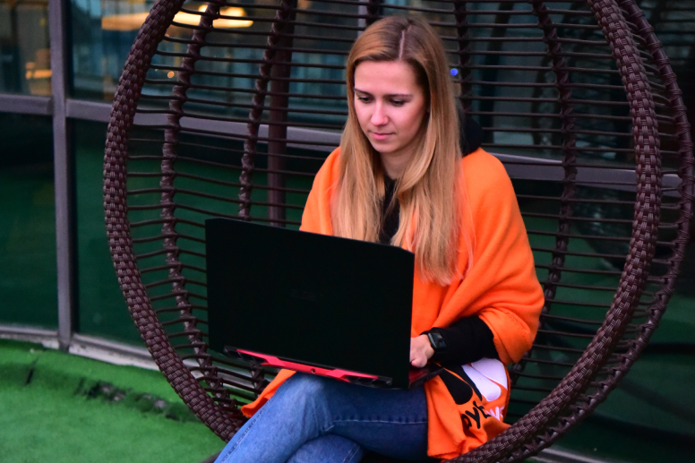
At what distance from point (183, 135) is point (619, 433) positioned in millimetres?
1820

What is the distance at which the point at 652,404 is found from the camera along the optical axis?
2159 millimetres

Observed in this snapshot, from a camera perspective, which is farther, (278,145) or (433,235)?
(278,145)

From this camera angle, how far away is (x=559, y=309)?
231 cm

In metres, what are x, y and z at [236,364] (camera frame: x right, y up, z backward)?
(-0.25, -0.30, -1.70)

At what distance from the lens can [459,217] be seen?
156 cm

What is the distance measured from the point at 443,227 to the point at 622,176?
0.75m

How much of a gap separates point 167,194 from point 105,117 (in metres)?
0.99

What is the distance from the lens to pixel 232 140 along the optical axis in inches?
107

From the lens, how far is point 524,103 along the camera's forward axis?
2249 millimetres

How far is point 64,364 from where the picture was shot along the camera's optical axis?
283 centimetres

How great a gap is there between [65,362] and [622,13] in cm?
233

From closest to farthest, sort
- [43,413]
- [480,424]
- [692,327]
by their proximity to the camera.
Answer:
[480,424] < [692,327] < [43,413]

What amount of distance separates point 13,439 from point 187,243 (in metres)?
0.95

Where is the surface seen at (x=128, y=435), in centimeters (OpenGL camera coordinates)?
(-71, -66, -239)

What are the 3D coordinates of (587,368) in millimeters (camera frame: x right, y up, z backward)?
(441, -252, -1360)

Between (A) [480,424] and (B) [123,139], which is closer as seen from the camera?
(A) [480,424]

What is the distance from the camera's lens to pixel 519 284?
1.50m

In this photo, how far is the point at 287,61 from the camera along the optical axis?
2032 mm

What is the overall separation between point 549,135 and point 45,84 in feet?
6.31

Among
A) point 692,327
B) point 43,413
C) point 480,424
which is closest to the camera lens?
point 480,424

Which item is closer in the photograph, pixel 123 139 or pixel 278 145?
pixel 123 139

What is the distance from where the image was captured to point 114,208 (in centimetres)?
174
